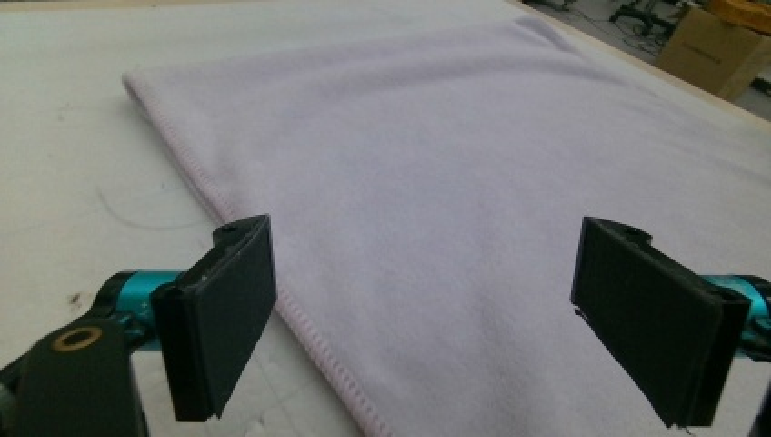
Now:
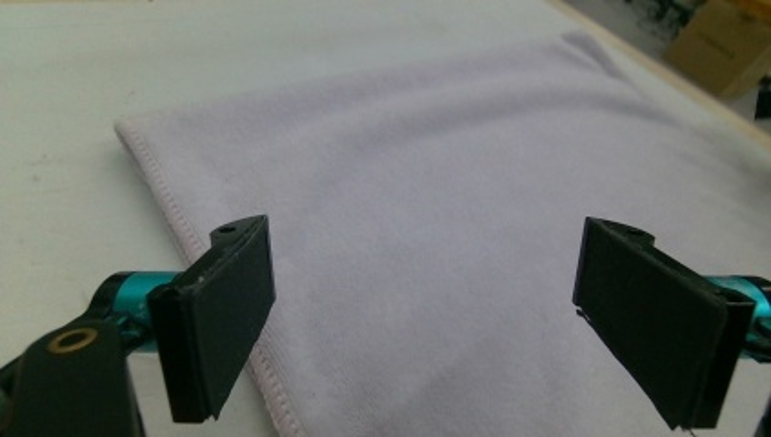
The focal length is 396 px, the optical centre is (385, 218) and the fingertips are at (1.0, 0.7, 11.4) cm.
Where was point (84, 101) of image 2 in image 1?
[98, 69]
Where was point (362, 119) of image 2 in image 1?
[328, 76]
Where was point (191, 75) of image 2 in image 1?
[186, 51]
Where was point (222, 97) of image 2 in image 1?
[210, 63]
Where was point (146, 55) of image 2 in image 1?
[149, 40]
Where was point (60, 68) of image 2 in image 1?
[79, 50]
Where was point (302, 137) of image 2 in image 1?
[276, 88]
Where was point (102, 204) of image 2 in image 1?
[114, 133]
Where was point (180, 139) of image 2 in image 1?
[176, 87]
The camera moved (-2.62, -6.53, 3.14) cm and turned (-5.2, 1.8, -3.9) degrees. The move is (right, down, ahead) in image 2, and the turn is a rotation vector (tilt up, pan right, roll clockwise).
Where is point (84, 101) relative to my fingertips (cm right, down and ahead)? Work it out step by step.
Match in image 1: (98, 69)
Lens distortion: small
Corrected for the turn = (98, 69) rotated by (5.2, -1.8, 3.9) degrees = (79, 1)
Parallax in y = 1 - 101 = -100 px
Pixels from centre = 1 - 218 = -217 px
Depth = (focal length × move down - pixels from centre × move ahead) / parallax = (396 × (-6.53) - (-217) × 3.14) / (-100) = (-2585.88 - (-681.38)) / (-100) = -1904.5 / (-100) = 19.0 cm
Right of the camera ≈ -14.6 cm
Down from the camera ≈ -5.7 cm
Offset = (right, down, depth) - fingertips = (-14.6, -5.7, 19.0) - (1.0, 0.7, 11.4) = (-15.6, -6.4, 7.6) cm
Would the fingertips close on that exact spot? no
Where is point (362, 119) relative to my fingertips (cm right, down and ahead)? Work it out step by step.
Match in image 1: (328, 76)
Lens distortion: small
Corrected for the turn = (328, 76) rotated by (5.2, -1.8, 3.9) degrees = (324, 29)
Parallax in y = 29 - 119 = -90 px
Pixels from centre = 29 - 218 = -189 px
Depth = (focal length × move down - pixels from centre × move ahead) / parallax = (396 × (-6.53) - (-189) × 3.14) / (-90) = (-2585.88 - (-593.46)) / (-90) = -1992.42 / (-90) = 22.1 cm
Right of the camera = (x - centre x) × depth / focal length = (362 - 385) × 22.1 / 396 = -1.3 cm
Down from the camera = (y - centre y) × depth / focal length = (119 - 218) × 22.1 / 396 = -5.5 cm
Offset = (right, down, depth) - fingertips = (-1.3, -5.5, 22.1) - (1.0, 0.7, 11.4) = (-2.3, -6.2, 10.7) cm
Would the fingertips close on that exact spot? no
